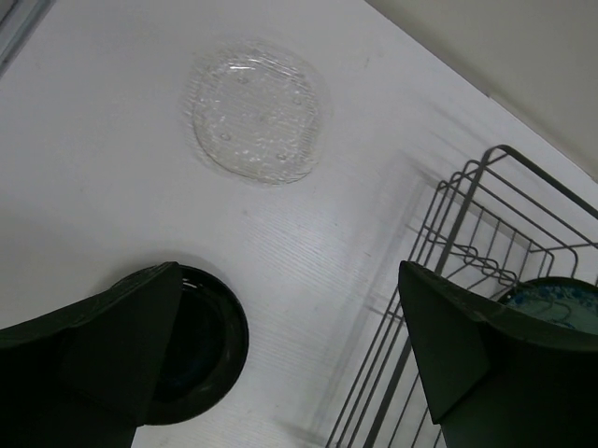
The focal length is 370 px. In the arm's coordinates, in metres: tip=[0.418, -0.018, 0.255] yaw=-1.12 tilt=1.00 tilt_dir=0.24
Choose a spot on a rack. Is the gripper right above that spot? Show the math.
Rack: at (501, 226)
Where the gripper would land: (222, 262)
Error right in the picture: about 0.371 m
Error up in the picture: about 0.045 m
Picture right, in the arm's axes = (cos(yaw), sin(yaw)) = (cos(-1.12), sin(-1.12)) = (0.436, -0.900)
Picture up, in the arm's axes = (-sin(yaw), cos(yaw)) = (0.900, 0.436)
Move = error right * picture right + error up * picture up = 0.371 * (0.436, -0.900) + 0.045 * (0.900, 0.436) = (0.202, -0.314) m
Target = tip + move = (0.418, -0.018) + (0.202, -0.314) = (0.620, -0.332) m
Length of the move = sqrt(0.202^2 + (-0.314)^2) = 0.373 m
Lined up (within 0.02 m)? 0.373 >= 0.02, so no
